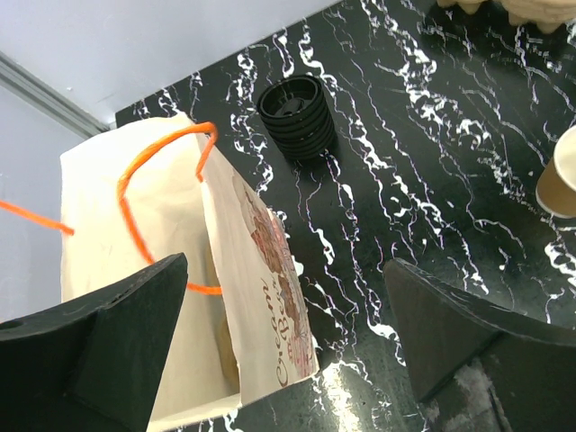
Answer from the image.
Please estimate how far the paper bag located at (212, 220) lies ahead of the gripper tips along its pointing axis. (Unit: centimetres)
The paper bag located at (212, 220): 5.9 centimetres.
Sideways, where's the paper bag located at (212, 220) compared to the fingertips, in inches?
1.8 inches to the left, roughly.
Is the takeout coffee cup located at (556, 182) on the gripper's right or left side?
I'd say right.
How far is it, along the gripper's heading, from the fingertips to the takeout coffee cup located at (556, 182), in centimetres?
Close to 17.9 centimetres.
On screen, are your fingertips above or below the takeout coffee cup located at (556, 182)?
In the frame, the fingertips are below the takeout coffee cup located at (556, 182).
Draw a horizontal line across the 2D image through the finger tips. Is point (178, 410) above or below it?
Point (178, 410) appears below the finger tips in the 2D image.
